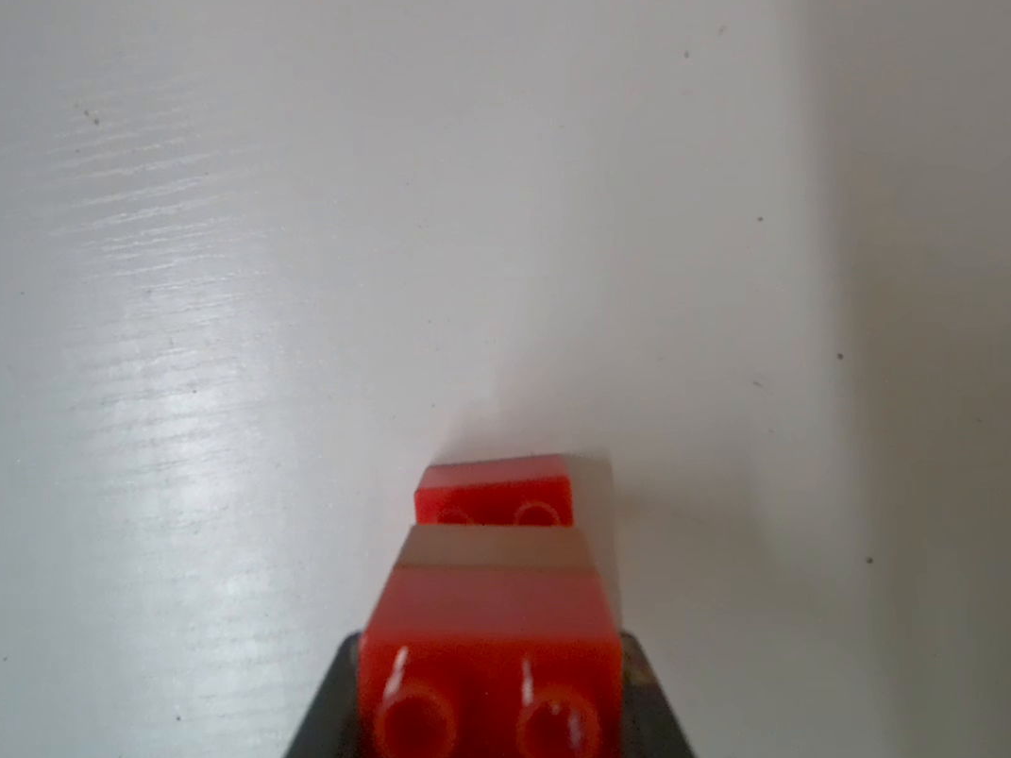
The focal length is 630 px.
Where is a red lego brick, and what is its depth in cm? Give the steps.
Position in the image: (489, 642)
Edges: (359, 710), (619, 712)
Apparent size = sqrt((619 - 359)**2 + (712 - 710)**2) = 260 px
Real size ~ 2.8 cm
Distance from the camera = focal length * real size / apparent size = 630 * 2.8 / 260 = 6.8 cm
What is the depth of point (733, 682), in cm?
14.3
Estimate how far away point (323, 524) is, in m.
0.141
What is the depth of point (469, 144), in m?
0.140
